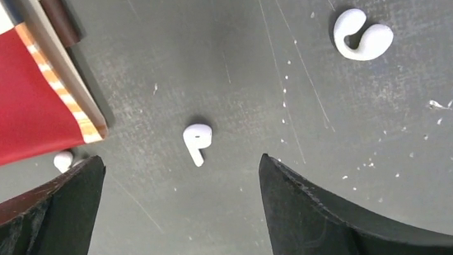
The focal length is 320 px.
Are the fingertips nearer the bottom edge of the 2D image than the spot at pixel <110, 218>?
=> No.
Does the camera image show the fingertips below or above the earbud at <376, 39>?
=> Below.
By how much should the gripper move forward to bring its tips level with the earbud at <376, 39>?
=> Roughly 50 millimetres.
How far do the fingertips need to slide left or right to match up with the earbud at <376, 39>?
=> Right: 96 millimetres.
